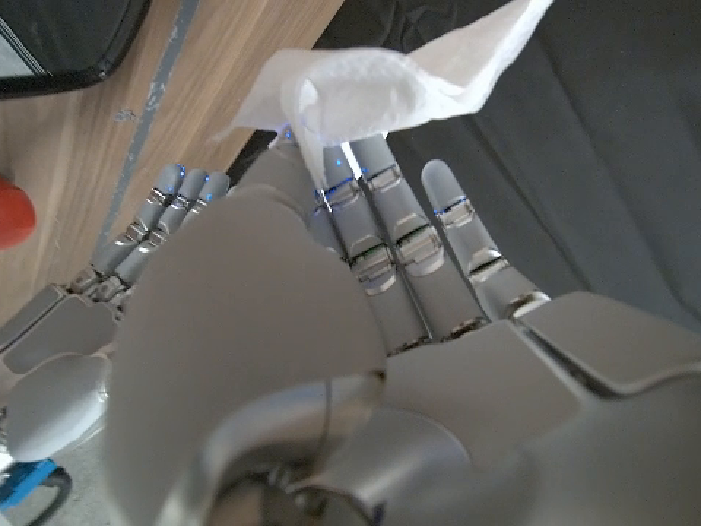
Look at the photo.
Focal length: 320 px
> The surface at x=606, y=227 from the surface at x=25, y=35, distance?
It's about 63.7 cm.
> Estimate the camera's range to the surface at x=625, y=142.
It's 41.0 cm away.
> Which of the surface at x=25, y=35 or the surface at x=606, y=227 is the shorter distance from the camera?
The surface at x=25, y=35 is the nearer one.
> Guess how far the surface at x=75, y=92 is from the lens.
Looks like 26.7 cm.
